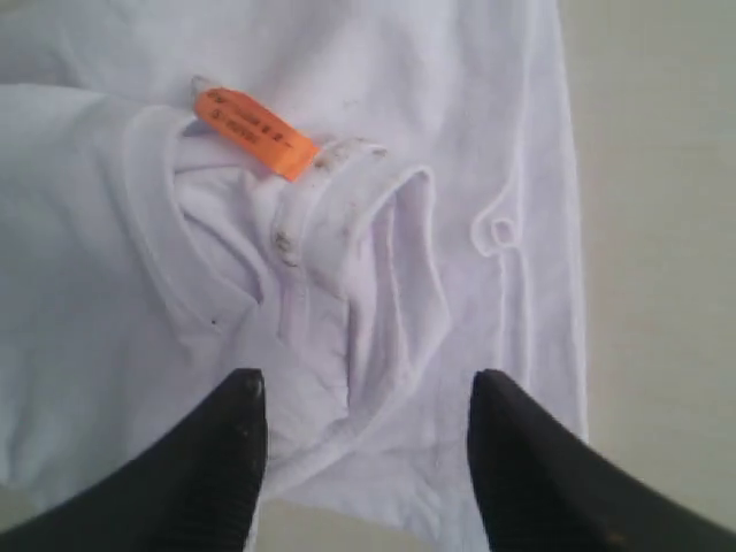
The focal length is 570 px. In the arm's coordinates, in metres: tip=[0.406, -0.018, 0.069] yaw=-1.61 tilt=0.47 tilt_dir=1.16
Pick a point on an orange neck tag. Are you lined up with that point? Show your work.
Orange neck tag: pixel (236, 115)
Where the gripper would land: (465, 305)
Gap right in the picture ≈ -0.077 m
Gap up in the picture ≈ 0.062 m
Picture right, in the arm's axes = (cos(yaw), sin(yaw)) = (cos(-1.61), sin(-1.61)) = (-0.039, -0.999)
Picture up, in the arm's axes = (-sin(yaw), cos(yaw)) = (0.999, -0.039)
Move = gap right × picture right + gap up × picture up = -0.077 × (-0.039, -0.999) + 0.062 × (0.999, -0.039) = (0.065, 0.075) m
New position = tip + move = (0.406, -0.018) + (0.065, 0.075) = (0.471, 0.057) m
Distance to move = √(0.065² + 0.075²) = 0.099 m
Lined up (within 0.02 m)? 0.099 ≥ 0.02, so no
